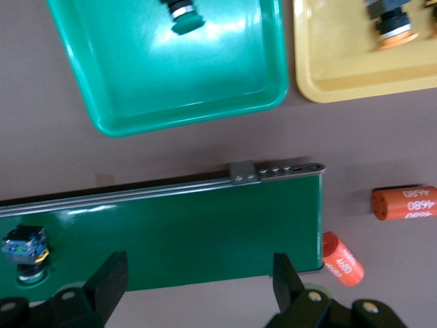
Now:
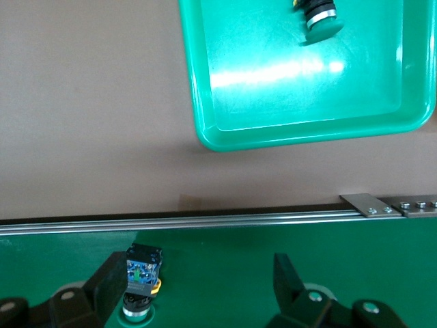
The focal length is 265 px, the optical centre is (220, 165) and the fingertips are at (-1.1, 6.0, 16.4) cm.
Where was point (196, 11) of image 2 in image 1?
[68, 7]
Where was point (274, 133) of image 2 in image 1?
[162, 117]
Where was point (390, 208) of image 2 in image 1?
[254, 174]
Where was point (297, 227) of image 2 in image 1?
[167, 199]
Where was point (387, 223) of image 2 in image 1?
[246, 188]
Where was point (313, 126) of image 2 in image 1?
[194, 108]
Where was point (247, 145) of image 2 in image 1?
[140, 129]
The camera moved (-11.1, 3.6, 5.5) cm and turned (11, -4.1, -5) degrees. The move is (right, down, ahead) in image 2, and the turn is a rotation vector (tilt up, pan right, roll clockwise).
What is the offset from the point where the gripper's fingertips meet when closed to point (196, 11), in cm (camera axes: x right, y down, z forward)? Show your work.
Match in image 1: (68, 7)
Lens distortion: small
Without the rotation = (68, 7) rotated by (-11, 4.1, 5) degrees = (115, 63)
Disparity in x = 115 − 196 = -81 px
Pixels from centre = 115 − 220 = -105 px
Depth = (focal length × move right − pixels from centre × move ahead) ÷ disparity = (265 × (-11.1) − (-105) × 5.5) ÷ (-81) = (-2941.5 − (-577.5)) ÷ (-81) = -2364 ÷ (-81) = 29.2 cm
Right of the camera ≈ -2.7 cm
Down from the camera ≈ -17.2 cm
Offset = (right, down, depth) − fingertips = (-2.7, -17.2, 29.2) − (-1.1, 6.0, 16.4) = (-1.6, -23.2, 12.8) cm
Between the fingers? no
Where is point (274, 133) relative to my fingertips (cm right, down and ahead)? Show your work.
Match in image 1: (162, 117)
Lens distortion: small
Without the rotation = (162, 117) rotated by (-11, 4.1, 5) degrees = (185, 165)
Disparity in x = 185 − 274 = -89 px
Pixels from centre = 185 − 220 = -35 px
Depth = (focal length × move right − pixels from centre × move ahead) ÷ disparity = (265 × (-11.1) − (-35) × 5.5) ÷ (-89) = (-2941.5 − (-192.5)) ÷ (-89) = -2749 ÷ (-89) = 30.9 cm
Right of the camera = (x − centre x) × depth ÷ focal length = (274 − 220) × 30.9 ÷ 265 = 6.3 cm
Down from the camera = (y − centre y) × depth ÷ focal length = (133 − 165) × 30.9 ÷ 265 = -3.7 cm
Offset = (right, down, depth) − fingertips = (6.3, -3.7, 30.9) − (-1.1, 6.0, 16.4) = (7.4, -9.7, 14.5) cm
Between the fingers? no
